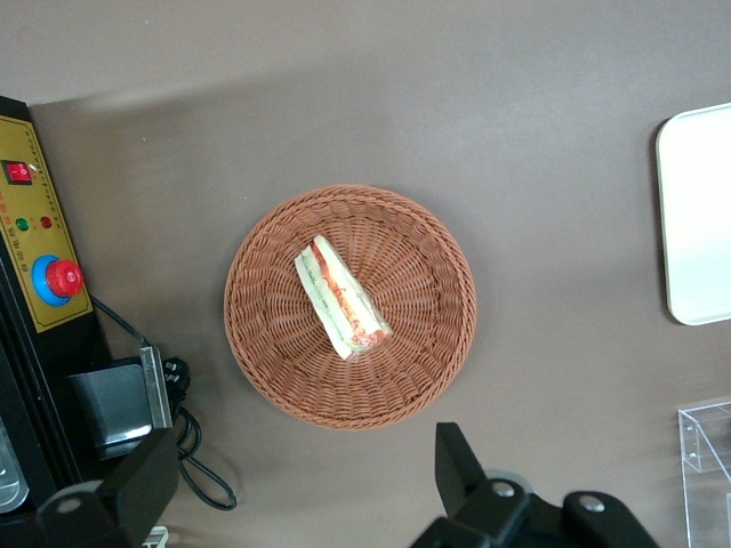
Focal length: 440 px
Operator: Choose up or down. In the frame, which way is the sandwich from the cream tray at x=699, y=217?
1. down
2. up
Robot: 1
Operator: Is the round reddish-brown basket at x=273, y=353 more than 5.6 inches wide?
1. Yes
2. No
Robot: 1
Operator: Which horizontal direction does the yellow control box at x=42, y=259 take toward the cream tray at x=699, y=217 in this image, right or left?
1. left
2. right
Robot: 2
